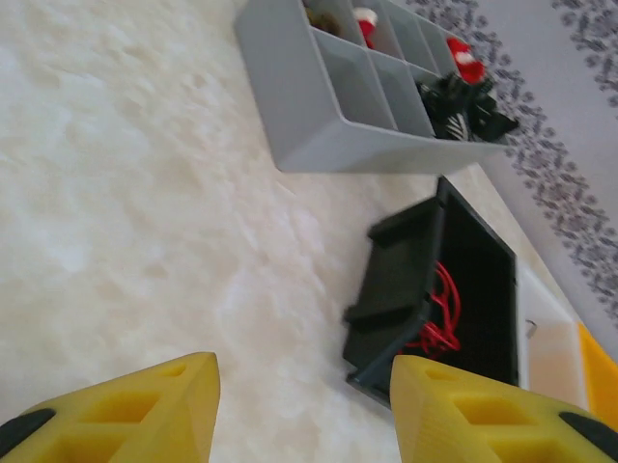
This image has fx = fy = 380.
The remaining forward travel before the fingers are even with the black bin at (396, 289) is 16.6 cm.
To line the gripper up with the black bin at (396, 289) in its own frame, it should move 6.7 cm right and 8.8 cm down.
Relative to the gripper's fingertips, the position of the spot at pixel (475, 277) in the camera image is higher.
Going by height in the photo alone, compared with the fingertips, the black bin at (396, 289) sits higher.
